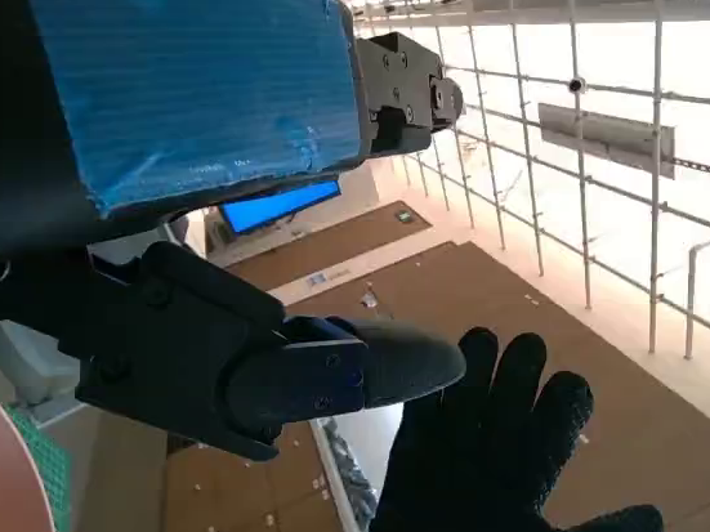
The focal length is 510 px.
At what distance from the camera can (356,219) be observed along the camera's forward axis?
16.727ft

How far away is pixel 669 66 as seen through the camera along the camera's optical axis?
8.306 ft

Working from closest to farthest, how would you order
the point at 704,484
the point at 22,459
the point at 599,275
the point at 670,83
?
the point at 22,459
the point at 704,484
the point at 670,83
the point at 599,275

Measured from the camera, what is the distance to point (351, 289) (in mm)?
3946

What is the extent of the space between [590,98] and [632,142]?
0.423 meters

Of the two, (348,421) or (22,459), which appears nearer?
(22,459)

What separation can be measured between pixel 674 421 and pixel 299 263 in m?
3.124

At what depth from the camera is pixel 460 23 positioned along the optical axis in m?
3.832

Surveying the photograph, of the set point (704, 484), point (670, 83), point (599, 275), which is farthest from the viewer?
point (599, 275)

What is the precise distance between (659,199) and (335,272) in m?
2.416

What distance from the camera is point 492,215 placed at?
4.362 metres

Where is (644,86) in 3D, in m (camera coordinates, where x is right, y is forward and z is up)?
(1.559, 2.645, 0.964)

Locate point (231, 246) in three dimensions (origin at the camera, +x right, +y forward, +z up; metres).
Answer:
(-1.190, 4.920, 0.186)

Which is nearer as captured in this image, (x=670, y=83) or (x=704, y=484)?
(x=704, y=484)

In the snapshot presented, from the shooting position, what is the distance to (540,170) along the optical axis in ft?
12.079

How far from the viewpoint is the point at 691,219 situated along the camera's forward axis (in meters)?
2.681

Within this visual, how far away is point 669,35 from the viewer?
8.129ft

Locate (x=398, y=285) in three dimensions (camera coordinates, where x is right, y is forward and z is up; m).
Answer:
(0.330, 3.791, -0.145)

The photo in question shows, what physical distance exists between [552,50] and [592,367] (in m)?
1.997

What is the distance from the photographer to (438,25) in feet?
13.532

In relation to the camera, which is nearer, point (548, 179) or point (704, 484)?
point (704, 484)

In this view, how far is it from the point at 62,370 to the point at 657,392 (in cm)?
249.7

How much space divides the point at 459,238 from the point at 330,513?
8.474ft
